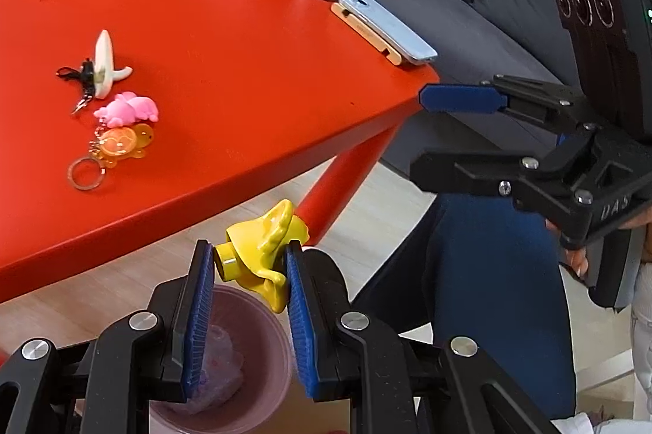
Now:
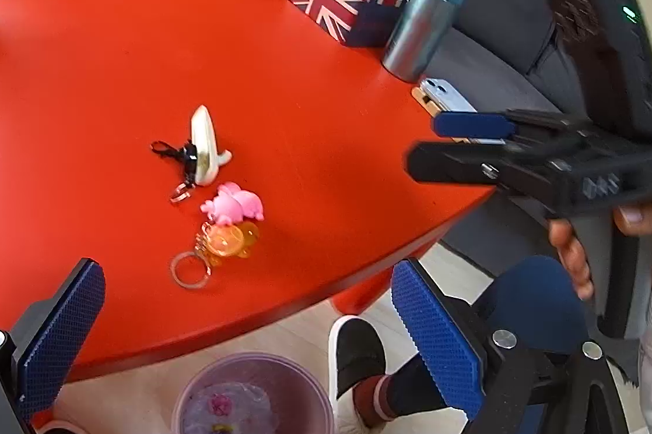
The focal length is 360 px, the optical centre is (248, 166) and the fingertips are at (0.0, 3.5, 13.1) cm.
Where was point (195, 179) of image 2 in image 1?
[94, 94]
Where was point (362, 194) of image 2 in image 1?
[270, 97]
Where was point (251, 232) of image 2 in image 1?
[145, 133]
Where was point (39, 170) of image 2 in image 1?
out of view
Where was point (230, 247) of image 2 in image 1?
[123, 148]
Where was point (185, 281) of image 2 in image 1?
[81, 183]
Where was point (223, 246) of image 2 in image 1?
[116, 147]
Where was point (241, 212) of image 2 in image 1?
[133, 114]
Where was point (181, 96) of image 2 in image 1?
[90, 29]
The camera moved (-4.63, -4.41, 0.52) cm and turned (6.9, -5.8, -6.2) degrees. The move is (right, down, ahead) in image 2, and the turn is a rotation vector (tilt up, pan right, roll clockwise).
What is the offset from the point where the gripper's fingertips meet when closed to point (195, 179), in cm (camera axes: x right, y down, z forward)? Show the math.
In image 1: (94, 94)
Lens distortion: too large to triangulate
Depth by eye: about 25.7 cm
Right of the camera = (x - centre x) * depth / focal length = (195 - 248) * 25.7 / 360 = -3.8 cm
Down from the camera = (y - centre y) * depth / focal length = (179 - 166) * 25.7 / 360 = 0.9 cm
From the fingertips = (right, down, depth) - fingertips = (-3.8, 0.9, 25.7) - (0.0, 3.5, 13.1) = (-3.8, -2.6, 12.6) cm
Between the fingers? no
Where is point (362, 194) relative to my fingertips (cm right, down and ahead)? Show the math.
In image 1: (270, 97)
Lens distortion: too large to triangulate
Depth by eye: about 30.2 cm
Right of the camera: about 9.9 cm
Down from the camera: about 2.5 cm
From the fingertips = (right, down, depth) - fingertips = (9.9, 2.5, 30.2) - (0.0, 3.5, 13.1) = (9.9, -1.0, 17.1) cm
Between the fingers? no
